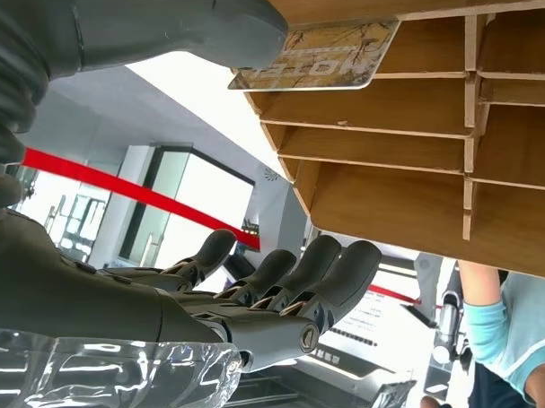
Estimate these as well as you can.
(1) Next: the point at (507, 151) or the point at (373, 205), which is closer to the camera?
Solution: Of the point at (507, 151) and the point at (373, 205), the one in front from the camera's view is the point at (507, 151).
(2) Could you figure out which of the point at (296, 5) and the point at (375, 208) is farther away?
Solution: Comparing the point at (296, 5) with the point at (375, 208), the object at greater depth is the point at (375, 208).
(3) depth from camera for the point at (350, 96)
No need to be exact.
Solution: The point at (350, 96) lies at roughly 174 mm from the camera.
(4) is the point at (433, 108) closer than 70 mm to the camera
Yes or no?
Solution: No
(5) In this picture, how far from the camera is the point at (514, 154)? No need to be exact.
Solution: The camera is separated from the point at (514, 154) by 158 mm.
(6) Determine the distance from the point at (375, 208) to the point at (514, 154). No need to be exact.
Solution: The Euclidean distance from the point at (375, 208) to the point at (514, 154) measures 84 mm.
